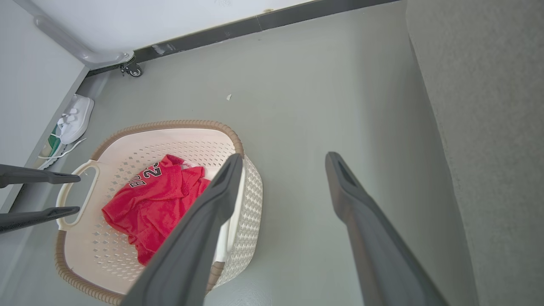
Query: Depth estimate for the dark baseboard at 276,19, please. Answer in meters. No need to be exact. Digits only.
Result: 0.56
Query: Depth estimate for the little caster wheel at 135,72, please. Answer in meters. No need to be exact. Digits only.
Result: 0.67
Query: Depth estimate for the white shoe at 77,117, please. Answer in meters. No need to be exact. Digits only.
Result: 0.64
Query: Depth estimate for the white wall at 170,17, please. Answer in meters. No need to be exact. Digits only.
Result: 0.57
